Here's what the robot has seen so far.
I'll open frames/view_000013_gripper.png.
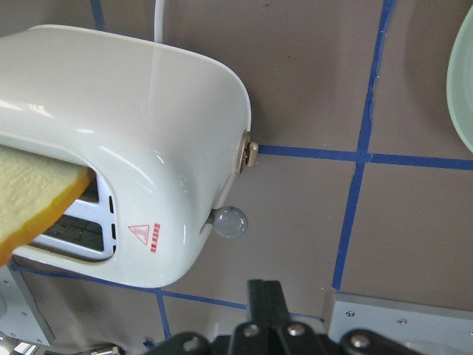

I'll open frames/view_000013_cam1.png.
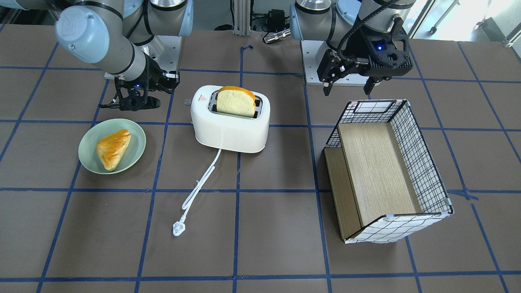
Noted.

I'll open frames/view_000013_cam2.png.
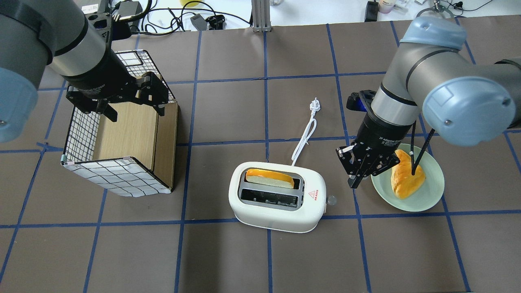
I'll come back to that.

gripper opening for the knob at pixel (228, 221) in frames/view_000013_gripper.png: 2.3 cm
